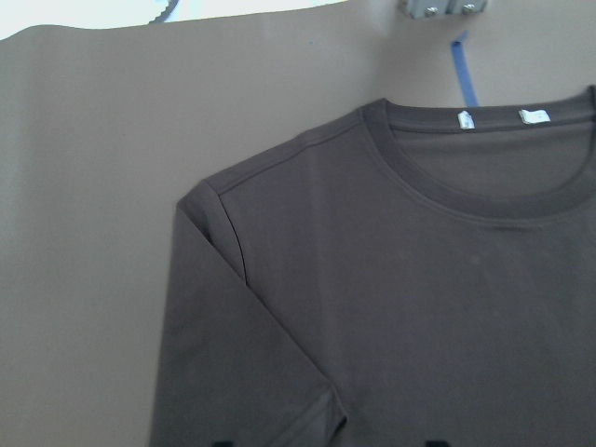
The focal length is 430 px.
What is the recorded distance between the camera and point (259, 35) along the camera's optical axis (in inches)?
15.08

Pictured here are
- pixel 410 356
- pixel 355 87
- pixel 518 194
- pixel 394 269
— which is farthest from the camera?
pixel 355 87

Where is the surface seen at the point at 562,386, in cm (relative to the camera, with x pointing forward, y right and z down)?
(26.9, 16.4, 10.0)

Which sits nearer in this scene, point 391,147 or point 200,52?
point 391,147

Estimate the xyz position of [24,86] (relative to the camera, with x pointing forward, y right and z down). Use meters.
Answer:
(0.365, -0.232, -0.119)

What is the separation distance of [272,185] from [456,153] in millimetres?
144

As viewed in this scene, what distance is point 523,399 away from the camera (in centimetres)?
26.7

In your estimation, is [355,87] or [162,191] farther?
[355,87]

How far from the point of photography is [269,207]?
0.320m

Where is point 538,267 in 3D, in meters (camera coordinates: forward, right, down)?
(0.299, 0.166, 0.029)

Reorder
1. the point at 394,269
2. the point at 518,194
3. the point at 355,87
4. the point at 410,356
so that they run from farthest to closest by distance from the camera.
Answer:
1. the point at 355,87
2. the point at 518,194
3. the point at 394,269
4. the point at 410,356

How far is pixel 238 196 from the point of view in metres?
0.324

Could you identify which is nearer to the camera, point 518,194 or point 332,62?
point 518,194

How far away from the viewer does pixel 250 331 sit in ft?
0.935

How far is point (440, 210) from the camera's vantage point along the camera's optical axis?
316 millimetres

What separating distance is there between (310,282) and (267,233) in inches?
1.88

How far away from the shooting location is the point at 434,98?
0.354 metres

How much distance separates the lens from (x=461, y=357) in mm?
277

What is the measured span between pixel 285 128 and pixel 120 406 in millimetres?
229

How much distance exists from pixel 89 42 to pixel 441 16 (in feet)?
1.025

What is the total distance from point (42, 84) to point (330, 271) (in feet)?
0.952

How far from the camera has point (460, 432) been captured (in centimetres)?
26.0

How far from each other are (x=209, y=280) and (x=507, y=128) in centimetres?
25.7
